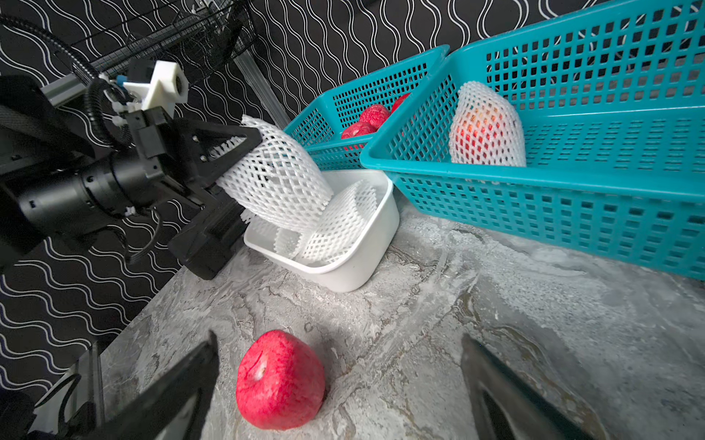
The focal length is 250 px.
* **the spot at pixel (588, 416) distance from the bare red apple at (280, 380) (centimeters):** 20.7
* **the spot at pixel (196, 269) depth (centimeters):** 46.6
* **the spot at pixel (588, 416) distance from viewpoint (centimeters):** 15.3
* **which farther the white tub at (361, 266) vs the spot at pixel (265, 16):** spot at pixel (265, 16)
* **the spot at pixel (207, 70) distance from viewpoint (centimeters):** 67.4
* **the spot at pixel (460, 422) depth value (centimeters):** 17.9
